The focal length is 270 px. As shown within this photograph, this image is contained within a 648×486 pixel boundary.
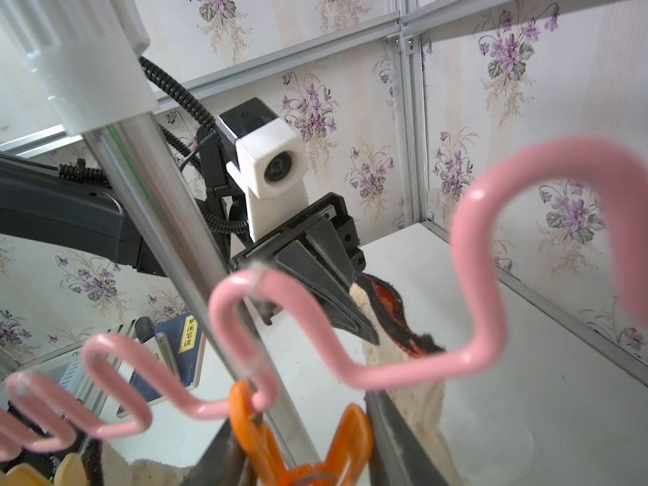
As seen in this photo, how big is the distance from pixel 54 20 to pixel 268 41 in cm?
51.6

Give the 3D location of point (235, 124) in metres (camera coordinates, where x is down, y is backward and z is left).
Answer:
(-0.062, -0.150, 0.050)

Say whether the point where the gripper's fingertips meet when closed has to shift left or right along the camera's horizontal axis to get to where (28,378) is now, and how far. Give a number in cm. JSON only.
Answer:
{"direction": "left", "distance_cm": 10.1}

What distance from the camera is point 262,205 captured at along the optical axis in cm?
18.1

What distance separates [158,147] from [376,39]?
1.913 feet

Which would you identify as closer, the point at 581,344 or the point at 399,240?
the point at 581,344

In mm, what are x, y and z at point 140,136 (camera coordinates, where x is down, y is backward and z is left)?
(-32, -84, 59)

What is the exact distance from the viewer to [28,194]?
20.2cm

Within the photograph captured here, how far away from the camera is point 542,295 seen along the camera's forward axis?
461 millimetres

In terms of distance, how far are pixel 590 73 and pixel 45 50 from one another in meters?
0.468

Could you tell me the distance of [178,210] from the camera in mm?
97

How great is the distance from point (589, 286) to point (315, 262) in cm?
42.7

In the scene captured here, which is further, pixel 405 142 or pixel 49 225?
pixel 405 142

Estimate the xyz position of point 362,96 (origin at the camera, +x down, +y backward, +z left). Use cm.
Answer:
(-28.8, -57.9, -8.0)

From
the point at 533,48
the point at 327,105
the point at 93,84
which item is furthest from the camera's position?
the point at 327,105

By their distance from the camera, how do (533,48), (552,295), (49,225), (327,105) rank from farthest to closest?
(327,105) > (552,295) > (533,48) > (49,225)

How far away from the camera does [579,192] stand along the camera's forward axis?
0.373 meters

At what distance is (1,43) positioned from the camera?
391mm

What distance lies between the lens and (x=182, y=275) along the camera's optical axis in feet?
0.351

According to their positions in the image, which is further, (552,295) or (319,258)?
(552,295)

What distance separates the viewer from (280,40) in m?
0.494

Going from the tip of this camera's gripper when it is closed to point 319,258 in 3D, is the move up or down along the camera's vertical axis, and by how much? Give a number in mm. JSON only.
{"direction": "up", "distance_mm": 40}

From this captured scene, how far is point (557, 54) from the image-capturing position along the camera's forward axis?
34.4 centimetres

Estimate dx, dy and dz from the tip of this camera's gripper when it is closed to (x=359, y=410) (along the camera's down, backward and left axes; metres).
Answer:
(-0.002, 0.011, -0.015)

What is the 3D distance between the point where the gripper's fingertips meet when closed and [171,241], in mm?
73

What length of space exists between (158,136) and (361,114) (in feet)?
1.869

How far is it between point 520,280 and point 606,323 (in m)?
0.123
